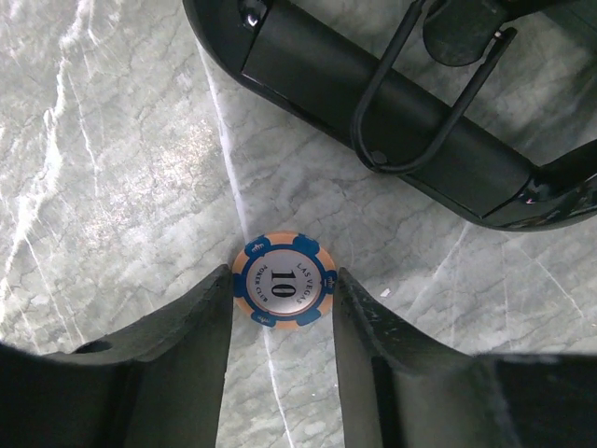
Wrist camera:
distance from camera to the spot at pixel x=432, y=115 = 11.1 cm.
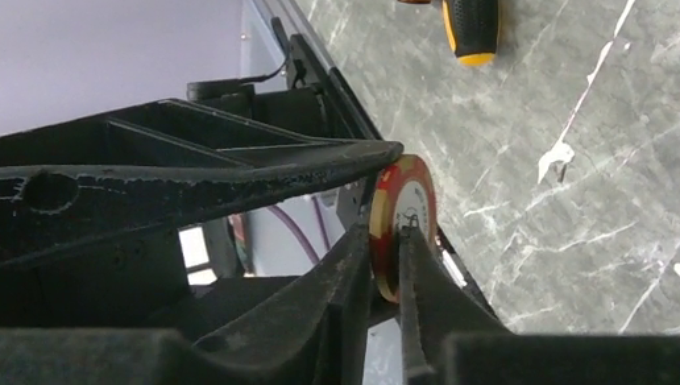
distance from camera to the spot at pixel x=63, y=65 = 73.2 cm.
